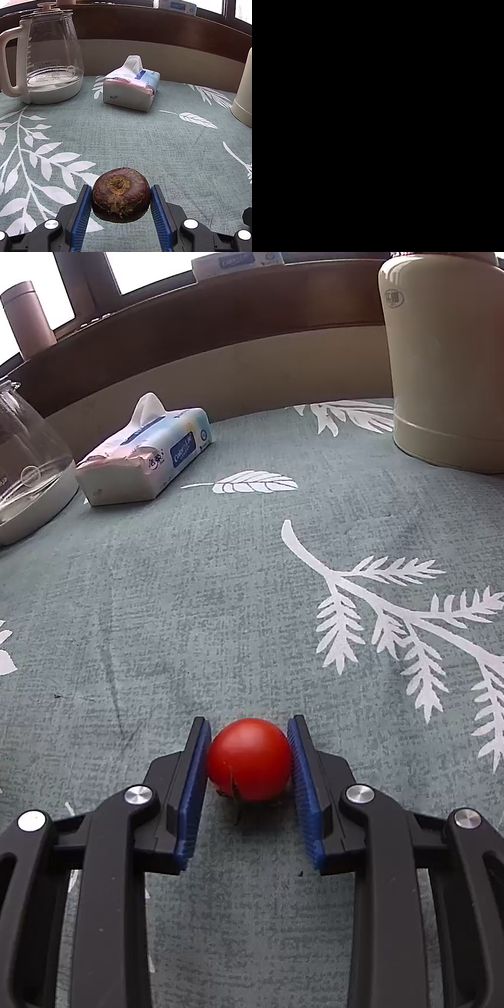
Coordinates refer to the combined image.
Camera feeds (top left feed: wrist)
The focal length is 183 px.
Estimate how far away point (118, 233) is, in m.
0.15
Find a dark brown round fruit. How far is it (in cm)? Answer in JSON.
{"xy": [121, 198], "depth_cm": 10.9}
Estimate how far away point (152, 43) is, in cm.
49.3
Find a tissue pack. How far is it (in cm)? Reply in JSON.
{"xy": [132, 87], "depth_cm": 31.3}
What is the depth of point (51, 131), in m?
0.26
